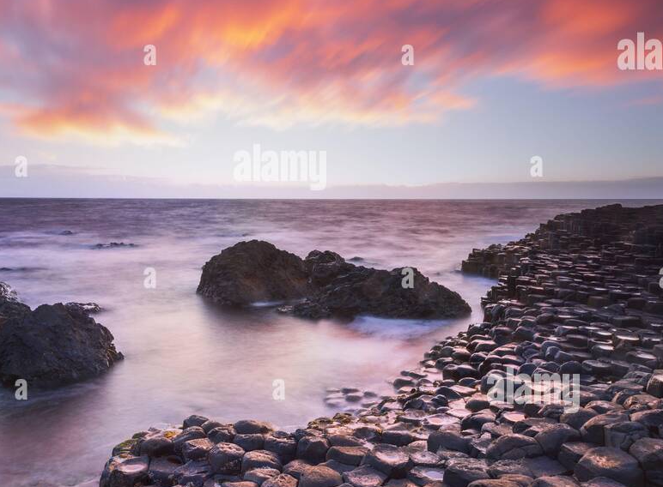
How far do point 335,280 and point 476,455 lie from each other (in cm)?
1116

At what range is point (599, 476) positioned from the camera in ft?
14.0

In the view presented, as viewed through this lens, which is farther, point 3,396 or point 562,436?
point 3,396

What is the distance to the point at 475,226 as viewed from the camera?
61404 millimetres

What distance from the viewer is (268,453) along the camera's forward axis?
478 cm

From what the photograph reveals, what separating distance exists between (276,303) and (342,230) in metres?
38.0

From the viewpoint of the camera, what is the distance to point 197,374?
392 inches

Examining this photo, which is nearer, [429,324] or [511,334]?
[511,334]

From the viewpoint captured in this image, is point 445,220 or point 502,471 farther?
point 445,220

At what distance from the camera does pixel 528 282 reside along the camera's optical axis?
12.9 metres

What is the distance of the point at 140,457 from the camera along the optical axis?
501 cm

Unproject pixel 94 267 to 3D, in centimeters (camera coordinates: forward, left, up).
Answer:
(2490, 1270, -132)

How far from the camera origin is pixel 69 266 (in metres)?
25.5

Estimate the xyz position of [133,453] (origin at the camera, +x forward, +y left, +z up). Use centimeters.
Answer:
(522, 215, -225)

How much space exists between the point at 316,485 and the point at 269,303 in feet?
38.5

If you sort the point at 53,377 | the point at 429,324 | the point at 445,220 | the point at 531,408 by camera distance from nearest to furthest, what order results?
1. the point at 531,408
2. the point at 53,377
3. the point at 429,324
4. the point at 445,220

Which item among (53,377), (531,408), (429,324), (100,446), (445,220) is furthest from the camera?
(445,220)

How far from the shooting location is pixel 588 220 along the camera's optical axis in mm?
24870

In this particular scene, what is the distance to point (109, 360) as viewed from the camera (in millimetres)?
9665

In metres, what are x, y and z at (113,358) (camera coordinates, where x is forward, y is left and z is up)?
(9.91, 4.56, -2.40)

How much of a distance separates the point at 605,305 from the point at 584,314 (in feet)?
2.74

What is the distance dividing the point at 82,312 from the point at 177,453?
591 cm

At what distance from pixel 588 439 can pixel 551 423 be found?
0.40 metres
